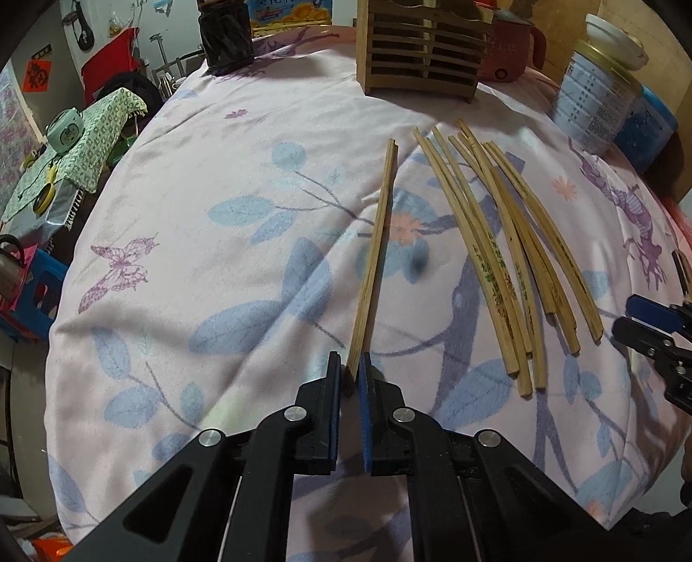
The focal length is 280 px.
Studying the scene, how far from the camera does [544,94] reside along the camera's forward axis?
0.329 metres

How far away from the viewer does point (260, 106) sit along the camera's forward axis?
0.811 feet

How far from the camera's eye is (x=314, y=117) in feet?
0.764

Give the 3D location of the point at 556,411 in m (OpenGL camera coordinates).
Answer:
(0.123, -0.075, -0.113)

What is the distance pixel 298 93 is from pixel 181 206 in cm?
19.4

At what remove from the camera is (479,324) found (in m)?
0.140

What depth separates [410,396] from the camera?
122mm

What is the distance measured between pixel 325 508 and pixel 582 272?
9.34 inches

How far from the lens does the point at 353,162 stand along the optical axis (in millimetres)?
199

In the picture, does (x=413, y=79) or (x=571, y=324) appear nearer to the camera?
(x=571, y=324)

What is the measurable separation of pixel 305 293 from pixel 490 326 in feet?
0.343

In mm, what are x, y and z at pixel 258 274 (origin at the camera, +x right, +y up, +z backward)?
(-49, 4, -150)

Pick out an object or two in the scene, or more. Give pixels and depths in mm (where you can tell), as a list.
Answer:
- black jar [225,36]
- slatted wooden holder [421,58]: 223 mm

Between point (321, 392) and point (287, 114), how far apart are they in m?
0.255

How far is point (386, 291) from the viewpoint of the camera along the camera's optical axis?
5.81 inches

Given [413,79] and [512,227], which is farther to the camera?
[413,79]

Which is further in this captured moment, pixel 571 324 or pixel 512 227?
pixel 512 227

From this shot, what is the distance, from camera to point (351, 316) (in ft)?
0.460
